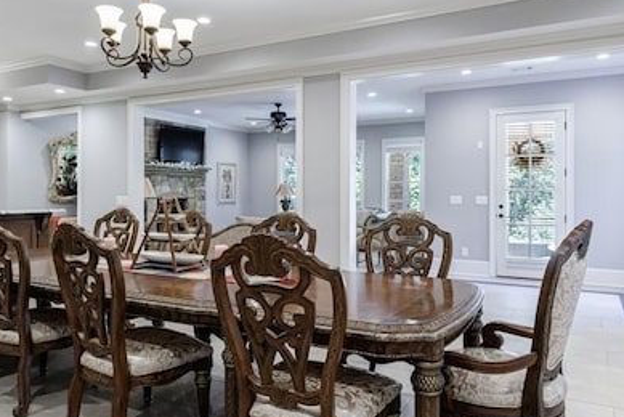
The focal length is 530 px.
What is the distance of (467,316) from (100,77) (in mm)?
5527

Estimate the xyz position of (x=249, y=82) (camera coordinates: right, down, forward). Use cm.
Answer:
(-67, -134, 557)

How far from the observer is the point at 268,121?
10.6 meters

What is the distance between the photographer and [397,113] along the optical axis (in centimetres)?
959

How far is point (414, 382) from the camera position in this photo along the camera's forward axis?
1.88m

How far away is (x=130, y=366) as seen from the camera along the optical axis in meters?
2.33

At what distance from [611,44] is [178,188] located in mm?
7811

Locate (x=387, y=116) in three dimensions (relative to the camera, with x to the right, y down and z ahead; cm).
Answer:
(142, -175, 994)

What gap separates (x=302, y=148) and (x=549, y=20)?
2.44m

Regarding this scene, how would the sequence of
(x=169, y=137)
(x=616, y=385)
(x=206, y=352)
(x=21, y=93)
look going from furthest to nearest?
(x=169, y=137), (x=21, y=93), (x=616, y=385), (x=206, y=352)

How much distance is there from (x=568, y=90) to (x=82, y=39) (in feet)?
19.1

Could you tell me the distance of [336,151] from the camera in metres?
5.13

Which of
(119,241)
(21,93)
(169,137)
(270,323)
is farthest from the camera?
(169,137)

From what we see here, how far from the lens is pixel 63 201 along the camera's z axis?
25.0 feet

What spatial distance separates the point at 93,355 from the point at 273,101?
6.81 m

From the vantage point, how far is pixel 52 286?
2.71m

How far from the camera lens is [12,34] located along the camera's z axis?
4933 mm

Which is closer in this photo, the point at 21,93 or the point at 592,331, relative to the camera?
the point at 592,331

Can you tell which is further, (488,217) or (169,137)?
(169,137)

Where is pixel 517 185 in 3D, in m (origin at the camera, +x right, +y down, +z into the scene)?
(2.78, -0.32, 7.18)

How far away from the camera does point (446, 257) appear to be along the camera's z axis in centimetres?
297

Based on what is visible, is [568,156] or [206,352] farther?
[568,156]

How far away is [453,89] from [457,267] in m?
2.50
